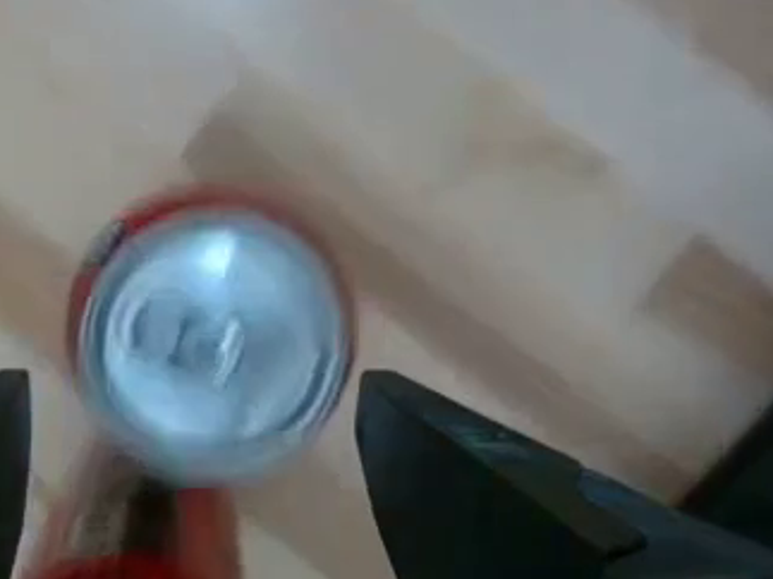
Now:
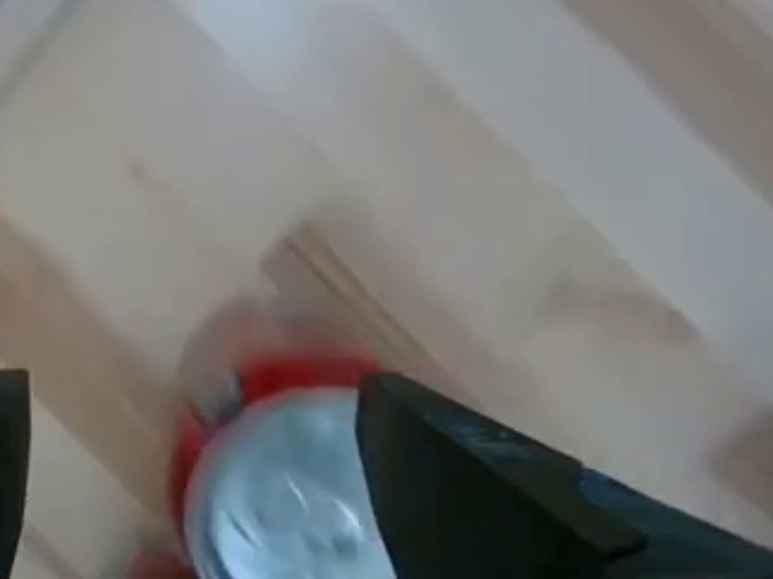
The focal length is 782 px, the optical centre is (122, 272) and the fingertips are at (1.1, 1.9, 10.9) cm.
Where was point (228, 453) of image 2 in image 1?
[112, 288]
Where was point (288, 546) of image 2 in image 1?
[180, 367]
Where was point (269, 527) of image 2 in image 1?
[159, 351]
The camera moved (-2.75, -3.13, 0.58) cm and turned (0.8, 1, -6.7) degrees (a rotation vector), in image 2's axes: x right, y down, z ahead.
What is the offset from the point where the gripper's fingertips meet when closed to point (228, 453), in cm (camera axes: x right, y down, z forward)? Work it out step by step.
Match in image 1: (112, 288)
Lens distortion: small
With the camera's turn undone = (112, 288) rotated by (-0.8, -1, 6.7) degrees = (96, 297)
Parallax in y = 297 - 453 = -156 px
Pixels from centre = 297 - 272 = 25 px
Depth = (focal length × move down - pixels from centre × move ahead) / parallax = (782 × (-3.13) - 25 × 0.58) / (-156) = (-2447.66 - 14.5) / (-156) = -2462.16 / (-156) = 15.8 cm
Right of the camera = (x - centre x) × depth / focal length = (228 - 122) × 15.8 / 782 = 2.1 cm
Down from the camera = (y - centre y) × depth / focal length = (453 - 272) × 15.8 / 782 = 3.7 cm
From the fingertips = (right, down, depth) - fingertips = (2.1, 3.7, 15.8) - (1.1, 1.9, 10.9) = (1.0, 1.8, 4.9) cm
Would the fingertips close on that exact spot? no
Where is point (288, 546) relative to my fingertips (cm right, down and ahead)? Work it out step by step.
Match in image 1: (180, 367)
Lens distortion: small
With the camera's turn undone = (180, 367) rotated by (-0.8, -1, 6.7) degrees = (154, 383)
Parallax in y = 383 - 546 = -163 px
Pixels from centre = 383 - 272 = 111 px
Depth = (focal length × move down - pixels from centre × move ahead) / parallax = (782 × (-3.13) - 111 × 0.58) / (-163) = (-2447.66 - 64.38) / (-163) = -2512.04 / (-163) = 15.4 cm
Right of the camera = (x - centre x) × depth / focal length = (288 - 122) × 15.4 / 782 = 3.3 cm
Down from the camera = (y - centre y) × depth / focal length = (546 - 272) × 15.4 / 782 = 5.4 cm
From the fingertips = (right, down, depth) - fingertips = (3.3, 5.4, 15.4) - (1.1, 1.9, 10.9) = (2.2, 3.5, 4.5) cm
Would the fingertips close on that exact spot? no
